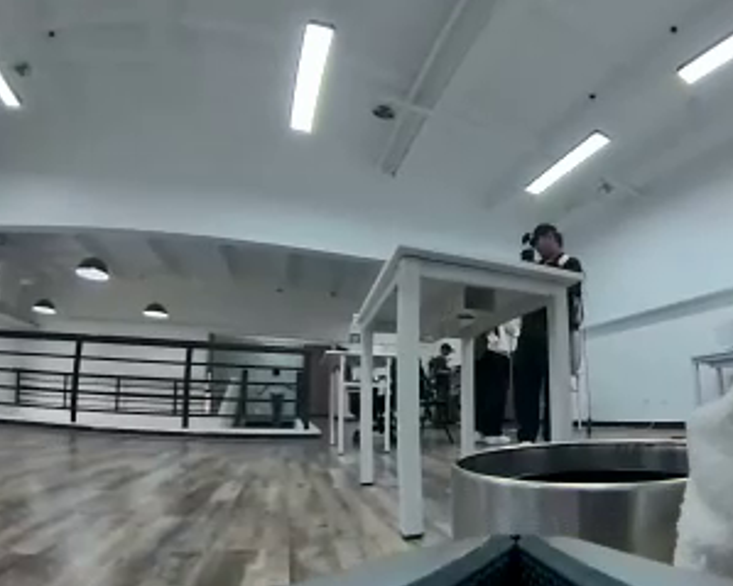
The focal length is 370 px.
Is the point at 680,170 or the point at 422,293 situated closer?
the point at 422,293

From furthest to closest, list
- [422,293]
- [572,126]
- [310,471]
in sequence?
[572,126] → [310,471] → [422,293]

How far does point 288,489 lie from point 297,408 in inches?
131.62

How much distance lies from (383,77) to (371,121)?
65.4 centimetres

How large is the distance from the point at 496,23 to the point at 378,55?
1.17m

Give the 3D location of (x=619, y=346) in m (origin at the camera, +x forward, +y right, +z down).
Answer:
(4.113, 3.314, 0.640)

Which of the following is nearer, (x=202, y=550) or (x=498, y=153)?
(x=202, y=550)

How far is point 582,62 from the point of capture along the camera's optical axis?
2.95m

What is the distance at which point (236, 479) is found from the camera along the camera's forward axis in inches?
66.30

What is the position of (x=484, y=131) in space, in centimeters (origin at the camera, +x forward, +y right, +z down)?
(404.4, 121.9, -189.3)

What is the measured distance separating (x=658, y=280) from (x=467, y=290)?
3.95 m

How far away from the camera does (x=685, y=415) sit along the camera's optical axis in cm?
293.1

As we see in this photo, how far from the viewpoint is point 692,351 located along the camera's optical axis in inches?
117.66

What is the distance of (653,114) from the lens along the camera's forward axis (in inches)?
119.22

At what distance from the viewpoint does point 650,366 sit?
354.0cm

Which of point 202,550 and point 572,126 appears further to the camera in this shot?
point 572,126

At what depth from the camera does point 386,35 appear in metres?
3.33

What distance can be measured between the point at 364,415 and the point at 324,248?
10.823 feet

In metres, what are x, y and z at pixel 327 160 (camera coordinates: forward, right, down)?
(5.052, -0.554, -1.712)

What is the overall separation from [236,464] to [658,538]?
7.889ft

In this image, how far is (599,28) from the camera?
256.7 centimetres

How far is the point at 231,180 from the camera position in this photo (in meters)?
4.71

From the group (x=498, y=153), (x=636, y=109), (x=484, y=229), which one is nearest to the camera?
(x=636, y=109)
